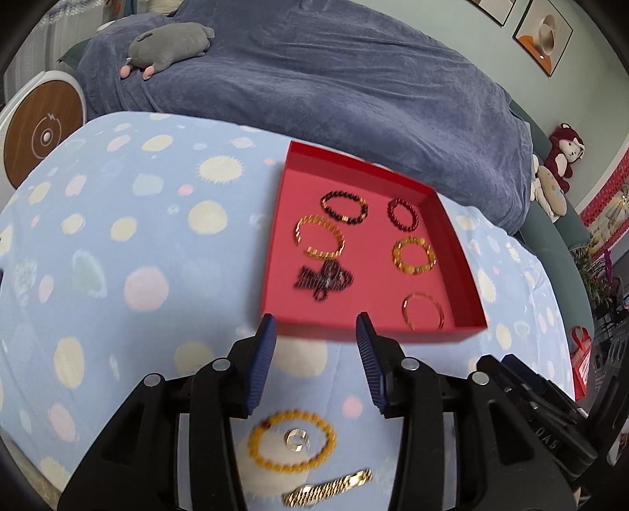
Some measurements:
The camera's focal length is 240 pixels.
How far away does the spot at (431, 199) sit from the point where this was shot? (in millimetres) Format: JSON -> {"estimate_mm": 351}
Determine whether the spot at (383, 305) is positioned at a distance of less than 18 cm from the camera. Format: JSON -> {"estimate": false}
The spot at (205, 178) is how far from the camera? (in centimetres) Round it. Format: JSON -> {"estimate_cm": 28}
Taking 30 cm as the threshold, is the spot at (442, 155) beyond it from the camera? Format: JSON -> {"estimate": true}
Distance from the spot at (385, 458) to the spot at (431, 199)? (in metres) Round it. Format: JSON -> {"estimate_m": 0.36}
